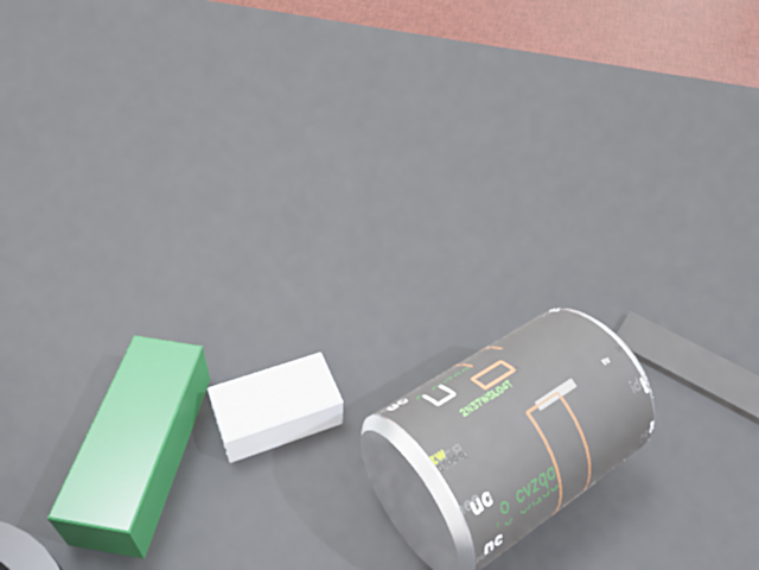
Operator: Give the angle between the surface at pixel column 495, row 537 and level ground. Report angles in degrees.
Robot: 67 deg
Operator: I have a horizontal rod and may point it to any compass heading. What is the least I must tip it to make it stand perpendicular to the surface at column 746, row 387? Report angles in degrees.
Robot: 90 deg
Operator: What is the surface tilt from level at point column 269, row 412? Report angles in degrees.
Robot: 0 deg
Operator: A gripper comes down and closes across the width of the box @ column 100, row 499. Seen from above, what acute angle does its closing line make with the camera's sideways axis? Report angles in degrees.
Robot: 5 deg
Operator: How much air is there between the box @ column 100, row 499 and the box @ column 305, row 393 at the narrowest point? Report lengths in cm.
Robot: 0.7cm
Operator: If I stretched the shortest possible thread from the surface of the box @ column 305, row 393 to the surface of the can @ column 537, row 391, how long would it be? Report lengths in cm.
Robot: 2.6cm
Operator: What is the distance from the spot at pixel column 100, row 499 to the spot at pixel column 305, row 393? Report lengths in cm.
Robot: 9.8cm
